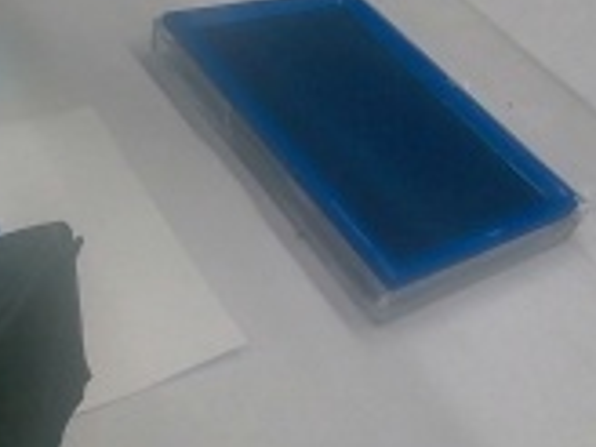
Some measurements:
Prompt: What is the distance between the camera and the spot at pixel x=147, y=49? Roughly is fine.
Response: Close to 0.29 m.

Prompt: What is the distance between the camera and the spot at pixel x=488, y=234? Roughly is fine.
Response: Close to 0.24 m.

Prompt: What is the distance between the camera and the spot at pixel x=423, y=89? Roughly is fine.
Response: Close to 0.28 m.

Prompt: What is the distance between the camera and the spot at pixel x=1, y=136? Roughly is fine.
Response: Close to 0.24 m.

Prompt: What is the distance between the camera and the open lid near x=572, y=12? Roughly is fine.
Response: Close to 0.28 m.

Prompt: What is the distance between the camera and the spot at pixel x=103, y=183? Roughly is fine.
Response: Close to 0.24 m.

